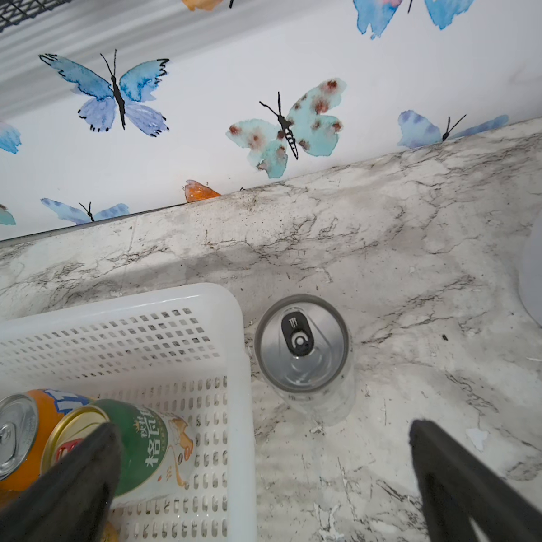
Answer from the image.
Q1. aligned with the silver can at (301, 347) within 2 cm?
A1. no

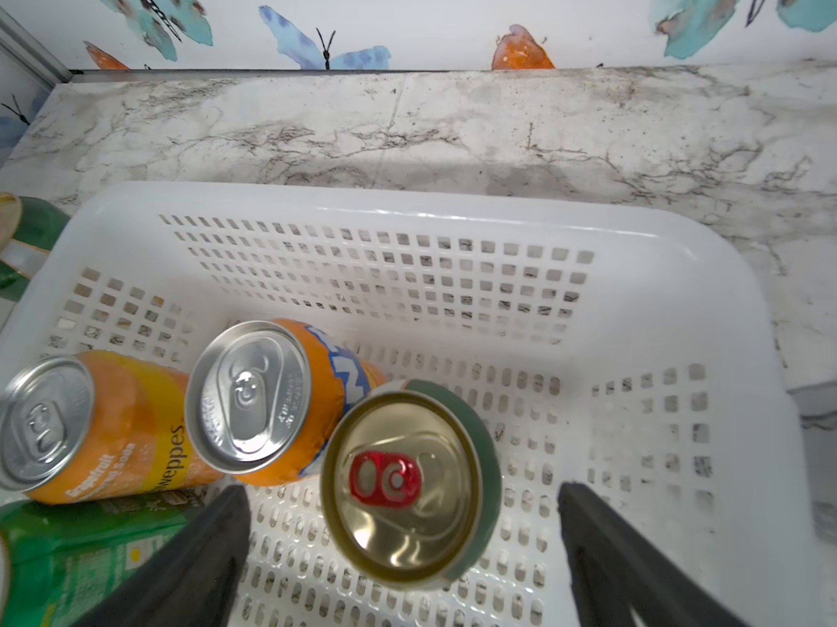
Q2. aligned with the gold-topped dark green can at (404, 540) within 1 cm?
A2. no

